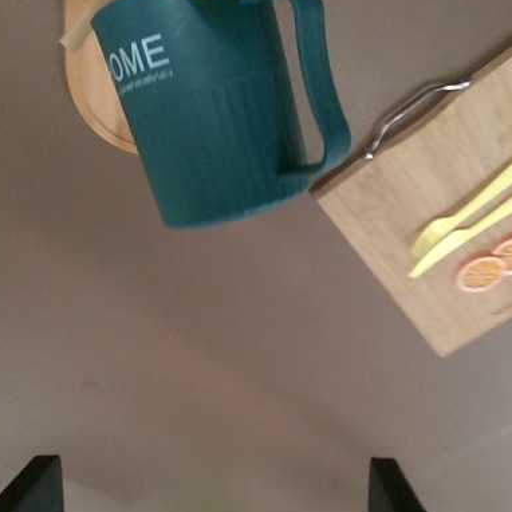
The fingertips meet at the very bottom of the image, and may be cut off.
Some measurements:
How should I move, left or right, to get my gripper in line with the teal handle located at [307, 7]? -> right
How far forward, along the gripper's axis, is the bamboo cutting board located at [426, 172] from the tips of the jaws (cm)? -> 37.1
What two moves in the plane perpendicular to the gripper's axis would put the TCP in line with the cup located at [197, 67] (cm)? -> left 0.9, up 14.4
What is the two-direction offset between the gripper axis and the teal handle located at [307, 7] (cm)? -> right 3.2, up 16.3
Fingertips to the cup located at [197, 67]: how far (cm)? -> 15.1
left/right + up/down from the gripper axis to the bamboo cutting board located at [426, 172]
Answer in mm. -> right 189, up 150
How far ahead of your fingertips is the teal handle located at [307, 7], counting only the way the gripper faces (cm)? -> 3.7
